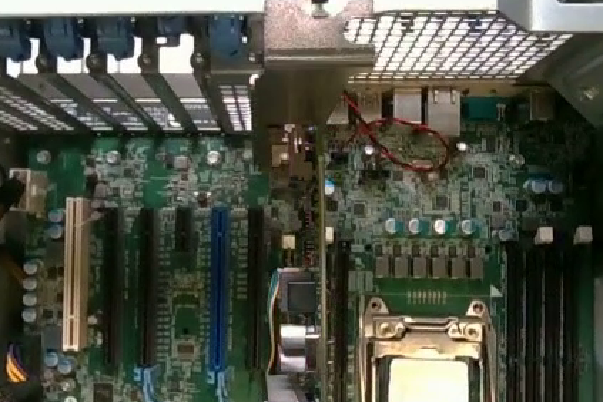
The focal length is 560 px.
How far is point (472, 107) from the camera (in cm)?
30.6
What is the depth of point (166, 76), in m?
0.223
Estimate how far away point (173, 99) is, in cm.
25.4
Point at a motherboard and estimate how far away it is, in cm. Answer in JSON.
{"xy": [170, 245], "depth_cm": 32.5}
